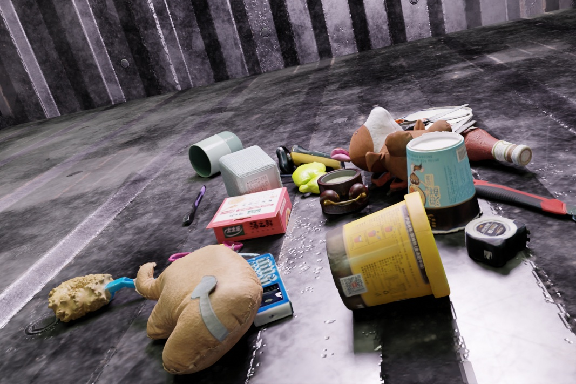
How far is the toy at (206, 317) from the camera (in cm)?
59.3
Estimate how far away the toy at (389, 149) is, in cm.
82.8
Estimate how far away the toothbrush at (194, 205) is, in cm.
98.8
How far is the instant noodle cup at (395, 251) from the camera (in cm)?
55.5
